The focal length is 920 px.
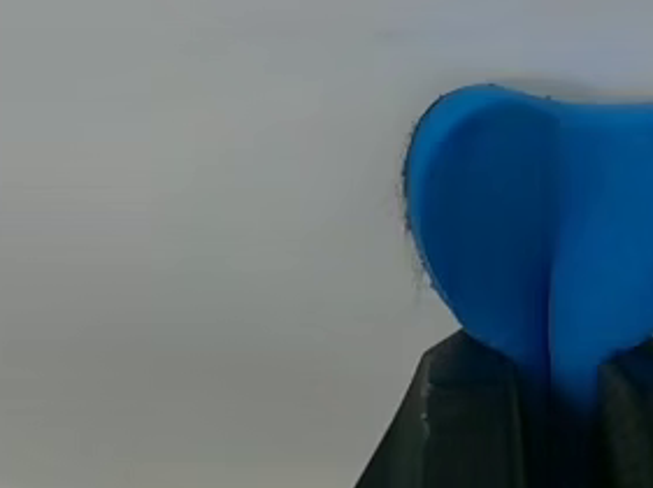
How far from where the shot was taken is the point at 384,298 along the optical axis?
0.361ft

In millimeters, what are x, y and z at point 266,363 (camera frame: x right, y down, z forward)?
(-7, 15, 118)

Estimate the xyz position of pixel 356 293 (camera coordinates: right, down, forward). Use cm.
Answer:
(0.4, 0.6, 11.0)

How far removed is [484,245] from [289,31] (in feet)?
0.097

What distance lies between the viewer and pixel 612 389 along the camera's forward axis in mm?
81

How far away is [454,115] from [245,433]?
61 millimetres

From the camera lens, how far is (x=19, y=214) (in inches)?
4.33

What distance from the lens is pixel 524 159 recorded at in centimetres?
8.4

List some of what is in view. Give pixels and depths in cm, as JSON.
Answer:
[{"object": "eraser", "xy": [570, 217], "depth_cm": 8.5}]

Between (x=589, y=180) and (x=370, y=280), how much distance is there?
3.3 cm

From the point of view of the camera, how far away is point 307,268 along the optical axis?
0.357ft

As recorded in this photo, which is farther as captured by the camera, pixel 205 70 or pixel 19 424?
pixel 19 424

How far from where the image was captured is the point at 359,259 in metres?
0.108

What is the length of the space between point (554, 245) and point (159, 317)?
5.3cm

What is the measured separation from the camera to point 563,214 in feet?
0.278

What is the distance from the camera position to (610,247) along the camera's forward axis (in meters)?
0.084

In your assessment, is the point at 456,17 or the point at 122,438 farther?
the point at 122,438
